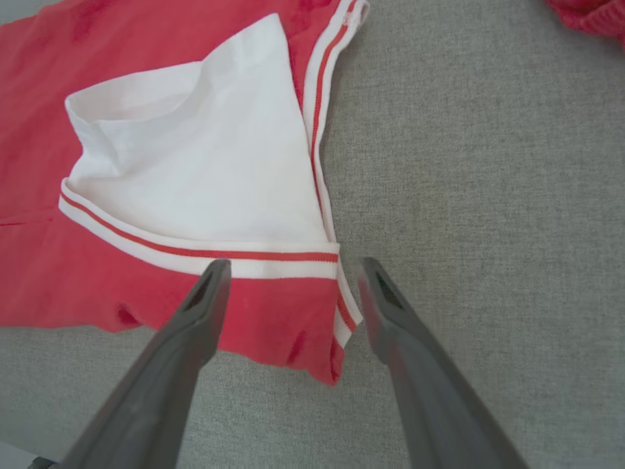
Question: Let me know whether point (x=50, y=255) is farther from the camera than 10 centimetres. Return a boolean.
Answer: True

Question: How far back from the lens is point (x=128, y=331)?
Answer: About 17.0 centimetres.

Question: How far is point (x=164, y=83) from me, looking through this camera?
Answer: About 16.4 centimetres.

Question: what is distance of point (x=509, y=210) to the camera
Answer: About 13.1 centimetres.

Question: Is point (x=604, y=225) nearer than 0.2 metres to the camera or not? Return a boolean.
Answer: True

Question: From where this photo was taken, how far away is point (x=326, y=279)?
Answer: About 12.8 centimetres.

